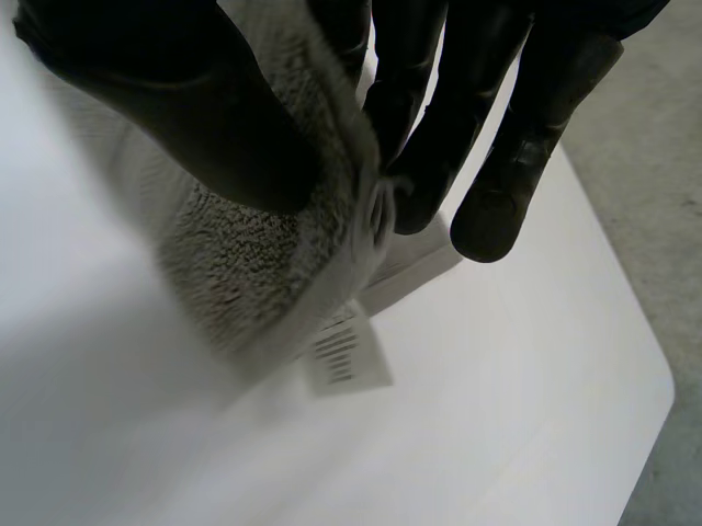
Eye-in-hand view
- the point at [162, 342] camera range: 216 mm
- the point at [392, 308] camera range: 317 mm
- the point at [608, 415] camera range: 462 mm
